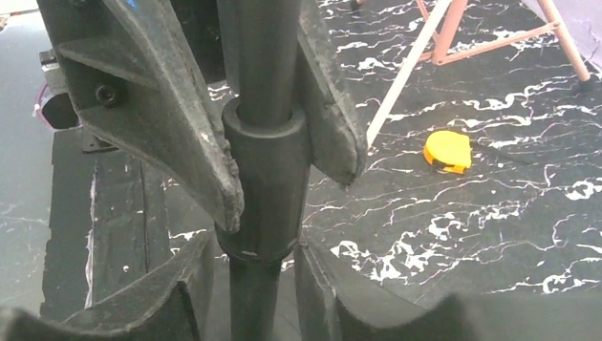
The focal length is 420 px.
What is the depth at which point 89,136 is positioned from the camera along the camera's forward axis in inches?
22.70

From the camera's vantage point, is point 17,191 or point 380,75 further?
point 380,75

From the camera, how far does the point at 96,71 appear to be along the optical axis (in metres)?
0.122

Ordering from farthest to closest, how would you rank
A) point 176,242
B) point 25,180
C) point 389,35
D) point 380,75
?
point 389,35
point 380,75
point 25,180
point 176,242

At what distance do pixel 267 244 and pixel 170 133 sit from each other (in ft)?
0.124

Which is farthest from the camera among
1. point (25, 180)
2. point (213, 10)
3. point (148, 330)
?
point (25, 180)

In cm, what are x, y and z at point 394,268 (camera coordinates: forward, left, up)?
(48.0, -10.5, -11.2)

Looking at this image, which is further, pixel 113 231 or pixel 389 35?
pixel 389 35

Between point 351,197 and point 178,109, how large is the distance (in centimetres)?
46.3

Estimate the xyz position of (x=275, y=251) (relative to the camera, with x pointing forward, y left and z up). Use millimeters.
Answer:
(111, 7, -22)

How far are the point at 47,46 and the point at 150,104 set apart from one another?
2.428 ft

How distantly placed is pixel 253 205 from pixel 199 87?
0.103 ft

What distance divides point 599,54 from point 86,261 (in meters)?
0.831

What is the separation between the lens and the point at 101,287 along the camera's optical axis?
1.455 feet

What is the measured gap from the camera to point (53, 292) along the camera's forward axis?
43.5 cm

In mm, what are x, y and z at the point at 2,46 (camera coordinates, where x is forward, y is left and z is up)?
(702, 540, 226)

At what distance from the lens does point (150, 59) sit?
3.41 inches

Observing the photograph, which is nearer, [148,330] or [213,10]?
[148,330]

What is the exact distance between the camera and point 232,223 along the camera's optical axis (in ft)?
0.287

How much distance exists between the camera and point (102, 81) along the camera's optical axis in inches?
4.89

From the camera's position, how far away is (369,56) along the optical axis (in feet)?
2.355

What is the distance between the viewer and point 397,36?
753 millimetres

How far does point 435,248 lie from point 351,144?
0.443 meters
